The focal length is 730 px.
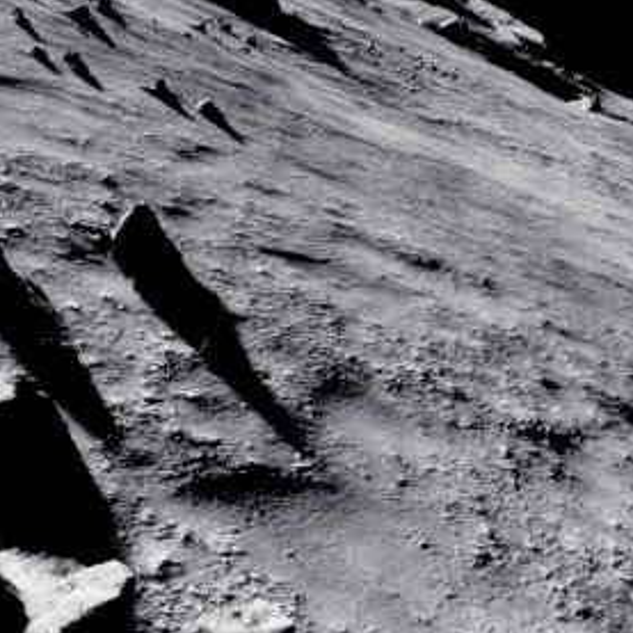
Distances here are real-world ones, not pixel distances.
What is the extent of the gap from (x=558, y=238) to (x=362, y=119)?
18.7ft

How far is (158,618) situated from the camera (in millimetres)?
2787

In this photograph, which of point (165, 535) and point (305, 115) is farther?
point (305, 115)

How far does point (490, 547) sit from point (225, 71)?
13.3 meters

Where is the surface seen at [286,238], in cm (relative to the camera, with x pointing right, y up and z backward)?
(-35, 78, -810)

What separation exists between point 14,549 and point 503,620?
8.64ft

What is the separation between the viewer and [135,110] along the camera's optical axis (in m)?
9.90

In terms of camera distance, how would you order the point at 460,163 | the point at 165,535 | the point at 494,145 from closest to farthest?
the point at 165,535, the point at 460,163, the point at 494,145

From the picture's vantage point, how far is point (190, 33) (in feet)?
61.6

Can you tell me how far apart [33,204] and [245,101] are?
8.54 metres

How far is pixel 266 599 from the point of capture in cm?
318

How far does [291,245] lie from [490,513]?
397 cm

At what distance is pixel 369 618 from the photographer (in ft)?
11.2

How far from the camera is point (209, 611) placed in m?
2.95

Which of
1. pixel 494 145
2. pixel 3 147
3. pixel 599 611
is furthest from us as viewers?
pixel 494 145

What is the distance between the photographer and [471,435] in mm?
5834

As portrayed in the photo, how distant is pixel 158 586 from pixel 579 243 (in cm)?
1516

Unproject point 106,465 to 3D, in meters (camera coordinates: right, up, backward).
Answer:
(-1.05, -0.74, -3.51)

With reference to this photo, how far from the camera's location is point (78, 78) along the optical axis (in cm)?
999

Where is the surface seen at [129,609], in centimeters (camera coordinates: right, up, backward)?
(-69, -108, -251)

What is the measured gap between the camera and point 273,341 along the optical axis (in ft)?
18.7

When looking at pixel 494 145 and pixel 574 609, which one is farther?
pixel 494 145

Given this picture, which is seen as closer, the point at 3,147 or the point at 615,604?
the point at 615,604
